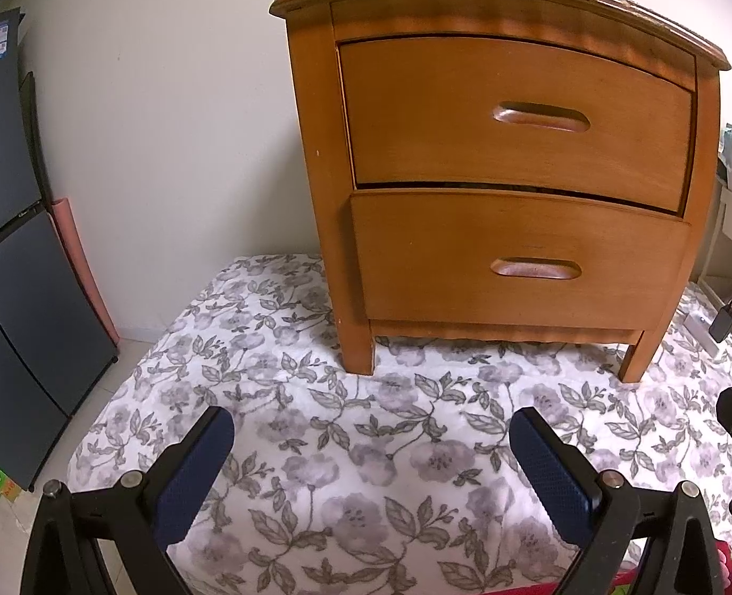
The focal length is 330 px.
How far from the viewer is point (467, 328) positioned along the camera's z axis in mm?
398

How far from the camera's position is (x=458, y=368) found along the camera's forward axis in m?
0.437

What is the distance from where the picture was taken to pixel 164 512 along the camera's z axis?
0.189ft

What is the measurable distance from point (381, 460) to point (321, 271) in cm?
47.9

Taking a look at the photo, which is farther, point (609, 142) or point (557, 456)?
point (609, 142)

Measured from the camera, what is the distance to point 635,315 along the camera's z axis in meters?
0.307

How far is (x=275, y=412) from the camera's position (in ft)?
1.332

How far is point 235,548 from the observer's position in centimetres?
24.3

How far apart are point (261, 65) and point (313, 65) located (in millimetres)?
495

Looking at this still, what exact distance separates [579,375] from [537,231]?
0.238m

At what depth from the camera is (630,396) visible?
33.4 centimetres

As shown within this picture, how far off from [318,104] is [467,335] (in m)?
0.325

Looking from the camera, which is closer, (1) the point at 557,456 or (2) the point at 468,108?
(1) the point at 557,456

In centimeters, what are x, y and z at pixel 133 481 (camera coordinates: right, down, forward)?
(-6.3, 4.8, 6.1)

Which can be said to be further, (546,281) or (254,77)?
(254,77)

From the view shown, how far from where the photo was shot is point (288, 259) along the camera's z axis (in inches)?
31.66

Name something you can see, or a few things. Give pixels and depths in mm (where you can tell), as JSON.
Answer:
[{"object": "pink roll", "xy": [84, 269]}, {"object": "wooden nightstand", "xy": [508, 174], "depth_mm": 291}]

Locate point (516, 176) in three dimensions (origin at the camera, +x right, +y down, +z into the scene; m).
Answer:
(0.151, -0.124, 0.290)
